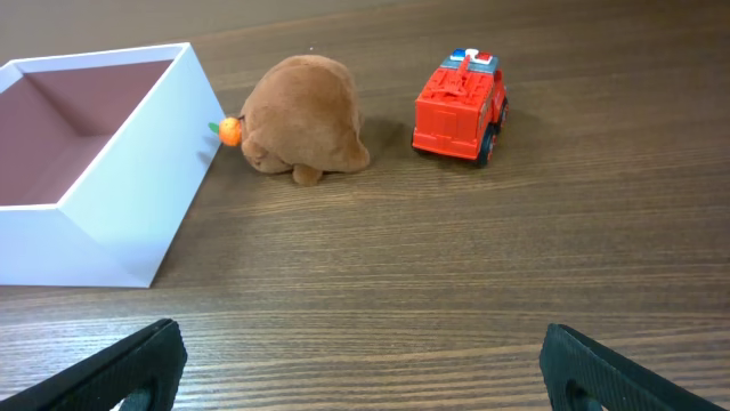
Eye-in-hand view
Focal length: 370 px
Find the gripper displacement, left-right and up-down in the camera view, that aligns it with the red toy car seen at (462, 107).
It needs 2.7 inches to the right and 1.0 inches up.
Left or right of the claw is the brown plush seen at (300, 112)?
Should be left.
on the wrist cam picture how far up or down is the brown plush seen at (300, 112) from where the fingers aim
0.8 inches up in the wrist view.
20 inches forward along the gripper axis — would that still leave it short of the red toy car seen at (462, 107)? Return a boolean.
False
